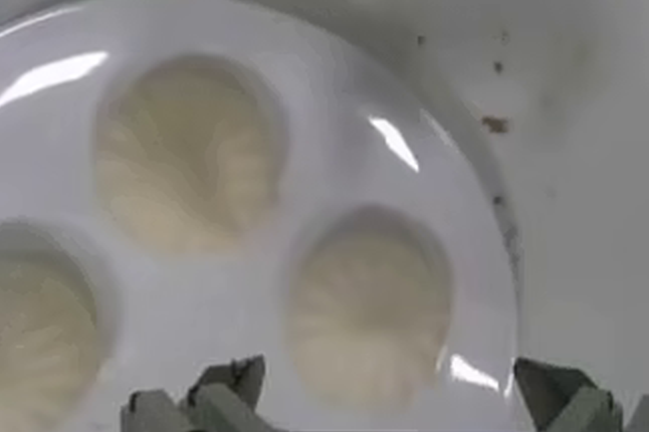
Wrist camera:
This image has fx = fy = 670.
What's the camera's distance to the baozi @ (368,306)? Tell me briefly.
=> The depth of the baozi @ (368,306) is 0.324 metres.
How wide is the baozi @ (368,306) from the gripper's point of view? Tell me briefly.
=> From the image, the width of the baozi @ (368,306) is estimated at 0.080 metres.
